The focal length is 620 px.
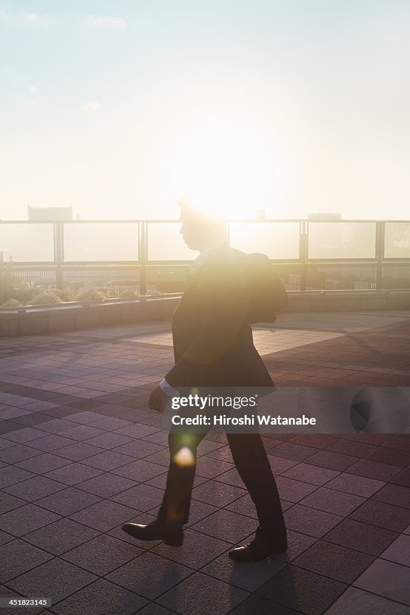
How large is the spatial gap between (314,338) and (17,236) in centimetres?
757

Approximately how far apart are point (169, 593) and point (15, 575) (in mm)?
762

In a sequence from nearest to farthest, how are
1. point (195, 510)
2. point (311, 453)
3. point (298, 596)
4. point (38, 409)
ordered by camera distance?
1. point (298, 596)
2. point (195, 510)
3. point (311, 453)
4. point (38, 409)

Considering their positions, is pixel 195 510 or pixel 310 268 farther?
pixel 310 268

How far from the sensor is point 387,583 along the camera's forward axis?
2.88 metres

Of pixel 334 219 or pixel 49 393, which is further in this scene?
pixel 334 219

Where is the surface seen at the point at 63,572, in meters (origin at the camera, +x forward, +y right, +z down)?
(3.02, -0.68, 1.28)

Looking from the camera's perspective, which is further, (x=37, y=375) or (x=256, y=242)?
(x=256, y=242)

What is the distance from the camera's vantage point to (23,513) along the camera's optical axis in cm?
369

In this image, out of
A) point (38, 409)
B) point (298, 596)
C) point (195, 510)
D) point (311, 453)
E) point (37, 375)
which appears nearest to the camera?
point (298, 596)

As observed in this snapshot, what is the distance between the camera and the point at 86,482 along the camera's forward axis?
4.18 m

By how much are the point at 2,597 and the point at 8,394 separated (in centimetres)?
415

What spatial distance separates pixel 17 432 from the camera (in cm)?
532

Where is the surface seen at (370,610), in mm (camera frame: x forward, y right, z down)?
(2674, 710, 1297)

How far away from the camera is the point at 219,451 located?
15.7 feet

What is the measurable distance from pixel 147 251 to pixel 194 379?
12.6 m

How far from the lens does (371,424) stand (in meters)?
5.48

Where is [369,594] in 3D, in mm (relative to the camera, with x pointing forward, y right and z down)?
(2801, 738, 1286)

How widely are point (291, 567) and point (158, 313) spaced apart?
36.6 ft

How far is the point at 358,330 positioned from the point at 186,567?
945cm

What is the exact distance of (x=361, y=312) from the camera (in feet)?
51.9

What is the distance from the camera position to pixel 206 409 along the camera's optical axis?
3072 mm

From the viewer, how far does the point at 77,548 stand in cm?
325
